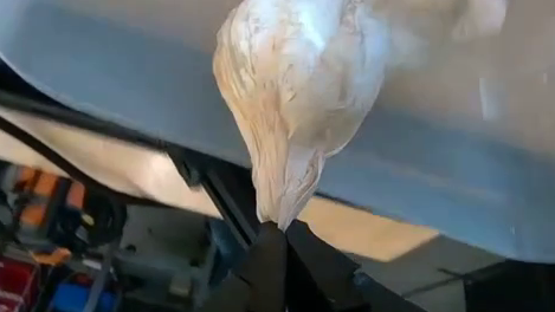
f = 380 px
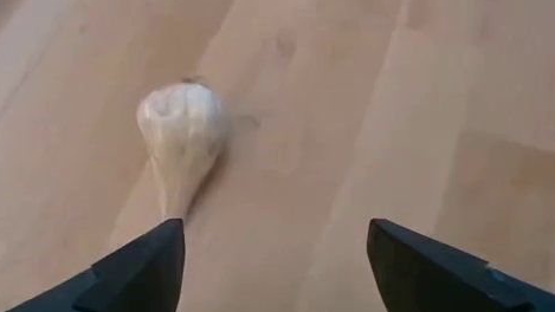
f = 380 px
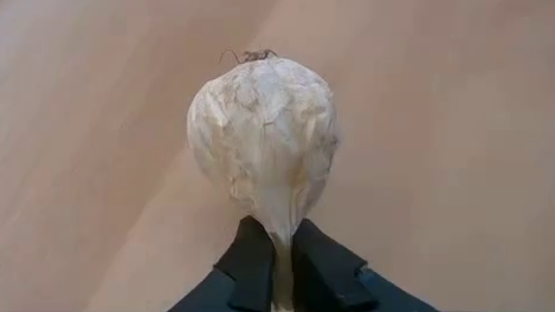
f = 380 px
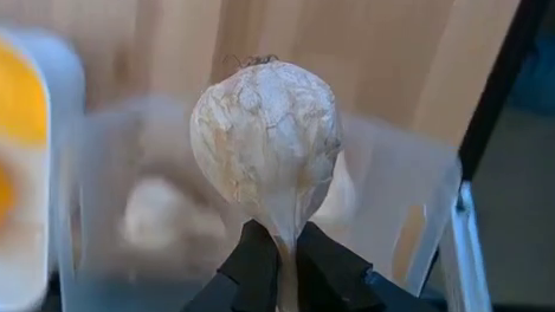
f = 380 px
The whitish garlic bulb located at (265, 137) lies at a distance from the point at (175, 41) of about sixteen centimetres.
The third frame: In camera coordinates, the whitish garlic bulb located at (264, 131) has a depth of nine centimetres.
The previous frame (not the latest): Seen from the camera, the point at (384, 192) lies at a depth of fourteen centimetres.
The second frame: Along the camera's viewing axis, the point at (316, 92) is twenty-one centimetres out.
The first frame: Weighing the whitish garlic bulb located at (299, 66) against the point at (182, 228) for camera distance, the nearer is the whitish garlic bulb located at (299, 66).
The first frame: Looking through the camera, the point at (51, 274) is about two hundred ninety-six centimetres away.
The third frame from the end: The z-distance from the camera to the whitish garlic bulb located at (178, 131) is sixteen centimetres.
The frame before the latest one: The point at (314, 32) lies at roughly seventeen centimetres from the camera.
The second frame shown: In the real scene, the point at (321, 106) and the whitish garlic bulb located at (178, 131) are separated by eight centimetres, point to point.
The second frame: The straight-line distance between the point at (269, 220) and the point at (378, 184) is five centimetres.
